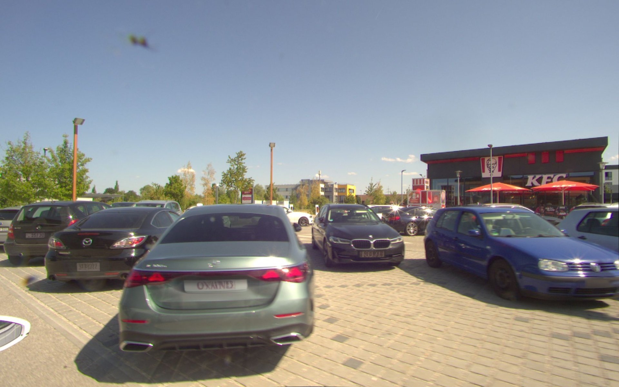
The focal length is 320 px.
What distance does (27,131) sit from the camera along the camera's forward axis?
16.9 meters

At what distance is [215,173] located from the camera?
60.3 m

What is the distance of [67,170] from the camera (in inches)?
702

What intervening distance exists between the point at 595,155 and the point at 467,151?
967 cm

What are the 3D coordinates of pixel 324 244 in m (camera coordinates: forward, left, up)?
(7.87, -0.37, -1.09)

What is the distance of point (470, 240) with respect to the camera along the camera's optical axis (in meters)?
6.02

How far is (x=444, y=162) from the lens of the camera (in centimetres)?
3404

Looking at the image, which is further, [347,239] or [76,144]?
[76,144]

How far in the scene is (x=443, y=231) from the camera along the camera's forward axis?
23.4ft

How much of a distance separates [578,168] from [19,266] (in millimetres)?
36283

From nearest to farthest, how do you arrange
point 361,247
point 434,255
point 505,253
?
point 505,253, point 361,247, point 434,255

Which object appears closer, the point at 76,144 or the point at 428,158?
the point at 76,144

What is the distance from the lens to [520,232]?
6725mm

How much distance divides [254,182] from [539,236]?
81.8ft

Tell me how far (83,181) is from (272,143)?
479 inches

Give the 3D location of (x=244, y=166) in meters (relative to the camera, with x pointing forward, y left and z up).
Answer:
(28.42, 5.85, 2.82)

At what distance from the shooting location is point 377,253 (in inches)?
275

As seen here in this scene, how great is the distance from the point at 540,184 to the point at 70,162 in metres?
36.4

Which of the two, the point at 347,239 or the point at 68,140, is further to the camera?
the point at 68,140

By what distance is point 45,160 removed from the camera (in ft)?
55.4

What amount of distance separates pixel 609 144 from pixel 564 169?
348cm

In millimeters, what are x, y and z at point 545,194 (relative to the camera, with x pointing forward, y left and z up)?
(28706, -21421, 452)

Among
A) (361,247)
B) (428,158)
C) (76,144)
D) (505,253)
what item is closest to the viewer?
(505,253)
